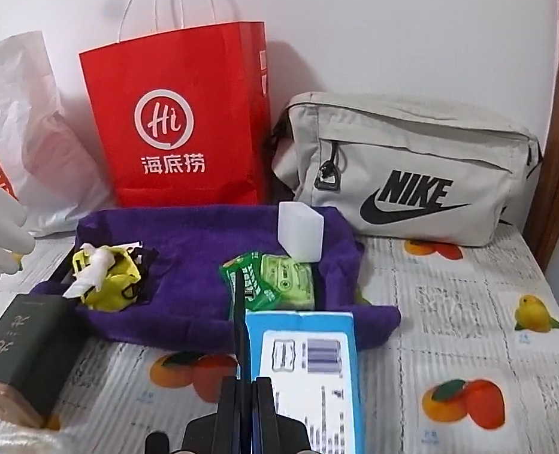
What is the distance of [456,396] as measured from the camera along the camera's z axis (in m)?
0.272

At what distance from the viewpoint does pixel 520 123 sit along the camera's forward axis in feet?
1.672

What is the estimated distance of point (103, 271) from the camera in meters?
0.365

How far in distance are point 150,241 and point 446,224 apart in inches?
15.56

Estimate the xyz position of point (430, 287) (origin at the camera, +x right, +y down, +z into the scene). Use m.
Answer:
(0.175, 0.064, 0.398)

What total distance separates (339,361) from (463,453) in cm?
13.5

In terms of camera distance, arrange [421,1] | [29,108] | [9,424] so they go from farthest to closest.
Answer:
[421,1], [29,108], [9,424]

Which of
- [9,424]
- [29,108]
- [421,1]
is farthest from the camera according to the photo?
[421,1]

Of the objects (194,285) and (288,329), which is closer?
(288,329)

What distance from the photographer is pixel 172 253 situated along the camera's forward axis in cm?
45.8

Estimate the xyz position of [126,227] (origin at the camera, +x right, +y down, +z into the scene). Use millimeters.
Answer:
(-215, -4, 492)

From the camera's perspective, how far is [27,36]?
1.220ft

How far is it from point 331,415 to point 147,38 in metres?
0.452

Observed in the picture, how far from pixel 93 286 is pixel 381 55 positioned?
49.7cm

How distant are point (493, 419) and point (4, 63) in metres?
0.683

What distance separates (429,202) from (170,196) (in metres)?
0.353

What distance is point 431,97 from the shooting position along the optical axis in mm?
519

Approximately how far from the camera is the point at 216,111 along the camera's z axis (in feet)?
1.453

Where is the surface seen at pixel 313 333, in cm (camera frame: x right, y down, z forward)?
(2.6, 7.9, 26.8)

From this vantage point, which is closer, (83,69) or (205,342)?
(205,342)

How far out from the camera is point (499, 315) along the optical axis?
1.166ft

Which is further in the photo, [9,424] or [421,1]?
[421,1]

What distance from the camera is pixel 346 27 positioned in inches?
19.08
